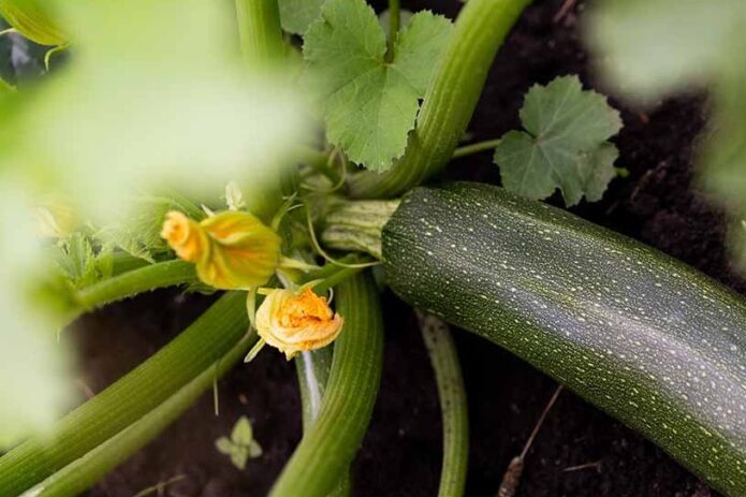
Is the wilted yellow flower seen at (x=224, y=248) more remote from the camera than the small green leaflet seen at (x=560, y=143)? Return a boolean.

false

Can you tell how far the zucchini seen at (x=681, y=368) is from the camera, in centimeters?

62.8 centimeters

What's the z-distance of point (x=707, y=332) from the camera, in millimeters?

632 millimeters

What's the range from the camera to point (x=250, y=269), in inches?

23.1 inches

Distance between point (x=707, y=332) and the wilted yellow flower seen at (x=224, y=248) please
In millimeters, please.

192 millimeters

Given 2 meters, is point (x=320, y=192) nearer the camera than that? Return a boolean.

true

